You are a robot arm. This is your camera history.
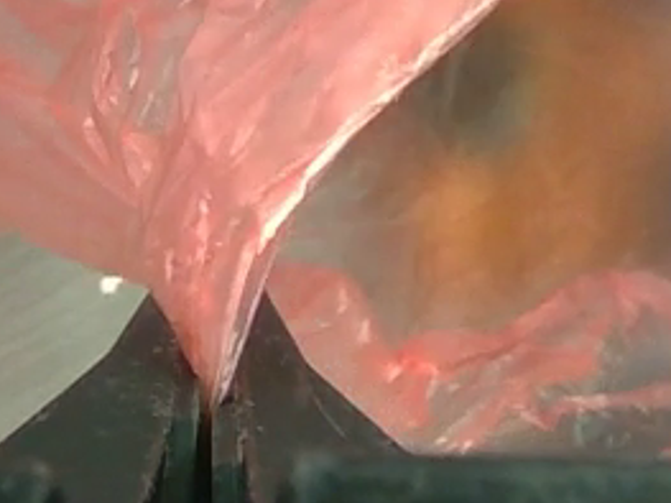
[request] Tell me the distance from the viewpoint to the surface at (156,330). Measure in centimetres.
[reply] 11.5 cm
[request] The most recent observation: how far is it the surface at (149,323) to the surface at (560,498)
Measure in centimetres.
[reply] 8.7 cm
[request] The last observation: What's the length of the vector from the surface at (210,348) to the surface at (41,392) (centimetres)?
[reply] 45.3 cm
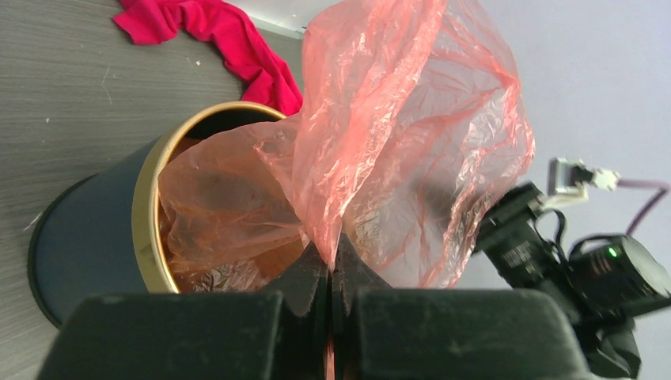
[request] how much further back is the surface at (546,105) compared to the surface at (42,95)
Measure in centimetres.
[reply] 28.8 cm
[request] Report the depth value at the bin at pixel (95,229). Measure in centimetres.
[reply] 29.6 cm
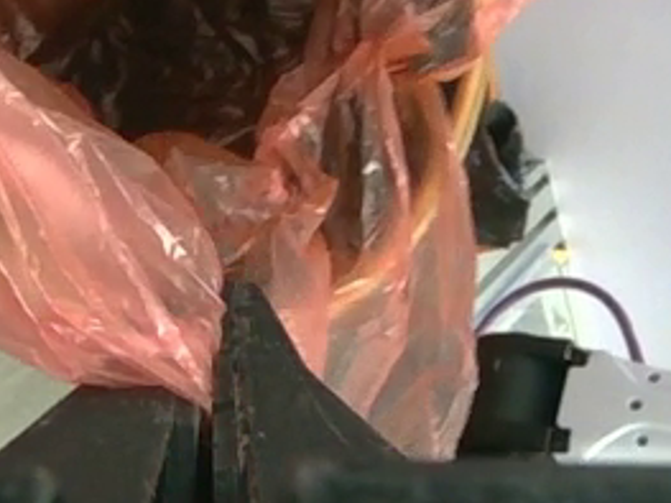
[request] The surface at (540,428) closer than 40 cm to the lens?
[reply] No
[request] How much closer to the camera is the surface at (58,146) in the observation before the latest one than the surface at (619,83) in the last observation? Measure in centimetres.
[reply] 44.2 cm
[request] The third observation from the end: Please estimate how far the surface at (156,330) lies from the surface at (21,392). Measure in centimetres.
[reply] 44.1 cm
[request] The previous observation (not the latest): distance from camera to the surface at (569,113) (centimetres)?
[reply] 67.7 cm
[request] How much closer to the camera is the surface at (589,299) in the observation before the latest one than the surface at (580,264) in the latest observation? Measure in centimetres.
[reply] 62.7 cm
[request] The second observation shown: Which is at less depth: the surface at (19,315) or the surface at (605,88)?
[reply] The surface at (19,315)
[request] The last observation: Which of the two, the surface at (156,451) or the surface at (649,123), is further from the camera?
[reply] The surface at (649,123)
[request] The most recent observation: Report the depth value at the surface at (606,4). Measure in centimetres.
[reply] 82.8 cm
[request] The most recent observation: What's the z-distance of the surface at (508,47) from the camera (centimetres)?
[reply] 88.6 cm
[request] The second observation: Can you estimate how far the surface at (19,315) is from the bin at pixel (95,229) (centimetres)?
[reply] 16.0 cm
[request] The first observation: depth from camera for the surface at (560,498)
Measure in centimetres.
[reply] 3.5 cm
